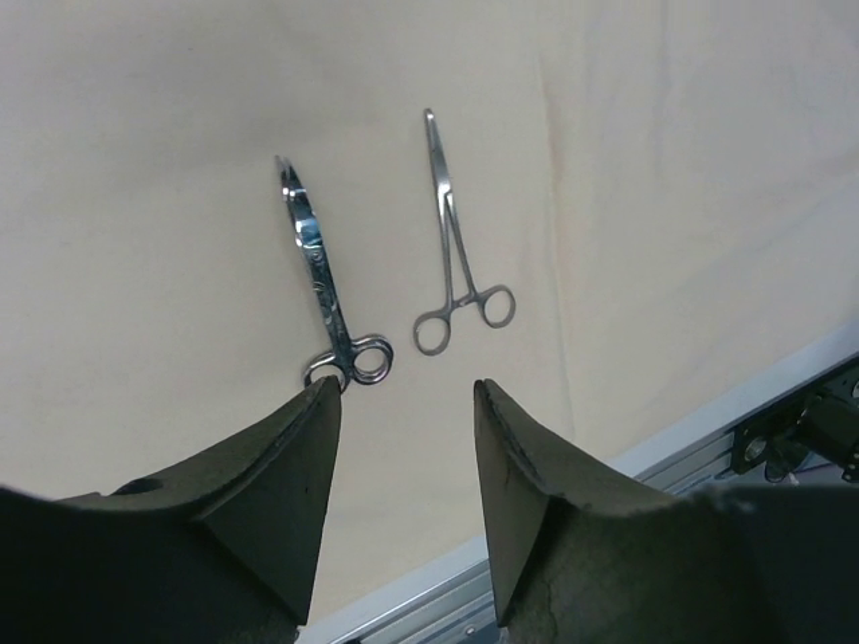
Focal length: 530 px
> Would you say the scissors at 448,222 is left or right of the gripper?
Right.
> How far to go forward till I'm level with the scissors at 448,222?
15.1 centimeters.
